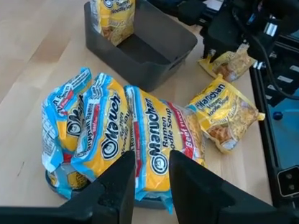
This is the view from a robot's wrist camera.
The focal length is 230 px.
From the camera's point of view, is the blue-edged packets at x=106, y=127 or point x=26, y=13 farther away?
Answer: point x=26, y=13
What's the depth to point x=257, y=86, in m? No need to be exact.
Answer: roughly 0.58 m
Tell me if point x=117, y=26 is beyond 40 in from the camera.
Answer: no
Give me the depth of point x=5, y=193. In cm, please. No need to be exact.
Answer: roughly 28 cm
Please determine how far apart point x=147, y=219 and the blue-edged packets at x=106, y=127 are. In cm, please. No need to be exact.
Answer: roughly 17 cm
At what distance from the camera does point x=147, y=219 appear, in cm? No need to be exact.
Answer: roughly 32 cm
